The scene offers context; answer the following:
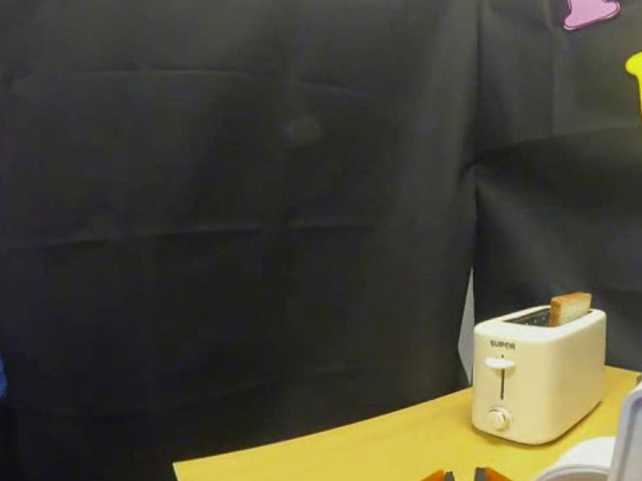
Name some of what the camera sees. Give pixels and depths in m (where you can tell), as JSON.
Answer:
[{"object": "white toaster", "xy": [537, 374], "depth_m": 0.416}, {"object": "white mug", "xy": [570, 473]}]

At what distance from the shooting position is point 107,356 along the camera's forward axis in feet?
2.578

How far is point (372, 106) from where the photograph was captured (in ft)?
3.239

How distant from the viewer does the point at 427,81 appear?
40.55 inches

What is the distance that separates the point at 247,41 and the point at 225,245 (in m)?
0.523

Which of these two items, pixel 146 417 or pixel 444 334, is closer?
pixel 146 417

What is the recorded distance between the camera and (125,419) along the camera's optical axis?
783 mm

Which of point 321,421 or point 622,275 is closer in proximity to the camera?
point 622,275

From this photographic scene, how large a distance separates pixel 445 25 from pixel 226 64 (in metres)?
0.618

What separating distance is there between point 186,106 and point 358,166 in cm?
41.7

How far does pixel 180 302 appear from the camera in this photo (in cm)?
84.6

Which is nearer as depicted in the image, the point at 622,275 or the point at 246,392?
the point at 622,275

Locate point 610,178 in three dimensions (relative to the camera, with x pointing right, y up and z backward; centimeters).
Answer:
(54.6, 16.1, -70.8)

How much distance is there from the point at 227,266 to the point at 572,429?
2.316 ft

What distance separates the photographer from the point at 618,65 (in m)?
0.692

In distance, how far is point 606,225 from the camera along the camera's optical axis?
714 mm

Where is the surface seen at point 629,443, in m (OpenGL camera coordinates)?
(0.065, -0.051, -0.067)

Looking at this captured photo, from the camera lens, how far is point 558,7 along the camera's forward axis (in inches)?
33.46
